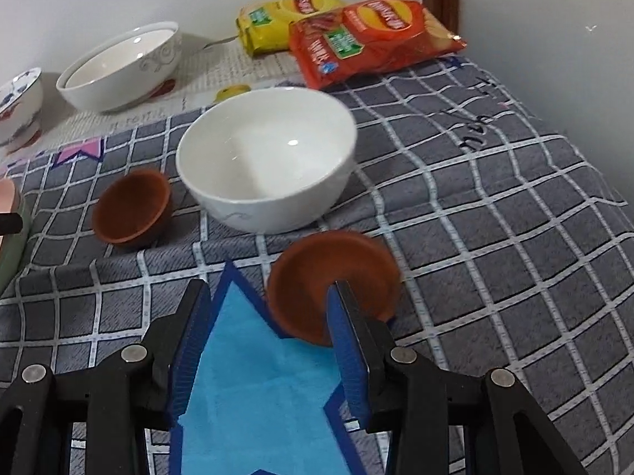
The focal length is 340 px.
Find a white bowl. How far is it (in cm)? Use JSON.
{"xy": [267, 156], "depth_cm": 26.9}
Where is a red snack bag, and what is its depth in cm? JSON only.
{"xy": [365, 41], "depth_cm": 32.3}
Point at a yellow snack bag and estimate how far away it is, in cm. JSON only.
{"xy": [281, 21], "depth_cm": 41.5}
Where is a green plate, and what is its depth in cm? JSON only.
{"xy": [9, 268], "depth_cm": 24.3}
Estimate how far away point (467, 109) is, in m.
0.278
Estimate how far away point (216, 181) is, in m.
0.244
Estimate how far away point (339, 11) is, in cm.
34.6
